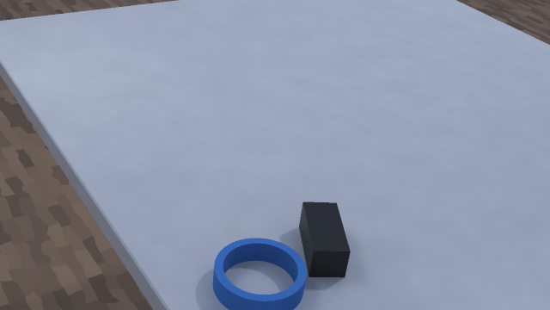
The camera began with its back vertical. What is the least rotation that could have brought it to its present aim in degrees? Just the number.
32
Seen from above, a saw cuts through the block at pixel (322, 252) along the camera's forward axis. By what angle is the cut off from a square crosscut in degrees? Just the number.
85
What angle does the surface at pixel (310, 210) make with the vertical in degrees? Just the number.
90
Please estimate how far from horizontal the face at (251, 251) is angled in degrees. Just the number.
90
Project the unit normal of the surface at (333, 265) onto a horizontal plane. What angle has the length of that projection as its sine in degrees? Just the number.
90
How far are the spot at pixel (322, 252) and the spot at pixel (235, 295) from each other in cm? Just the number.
10.5
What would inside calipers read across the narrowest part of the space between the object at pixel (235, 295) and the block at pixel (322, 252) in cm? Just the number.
0.9
